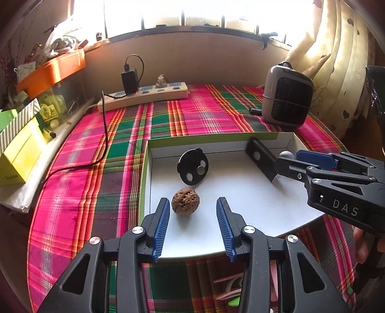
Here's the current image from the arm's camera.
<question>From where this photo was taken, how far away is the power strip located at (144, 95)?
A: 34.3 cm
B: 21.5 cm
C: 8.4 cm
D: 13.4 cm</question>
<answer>A</answer>
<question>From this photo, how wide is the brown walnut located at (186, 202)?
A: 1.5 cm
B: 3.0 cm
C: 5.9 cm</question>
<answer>B</answer>
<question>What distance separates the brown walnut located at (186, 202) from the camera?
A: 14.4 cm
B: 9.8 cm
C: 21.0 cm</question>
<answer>A</answer>
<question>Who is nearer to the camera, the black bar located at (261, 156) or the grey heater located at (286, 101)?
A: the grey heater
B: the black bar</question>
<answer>B</answer>
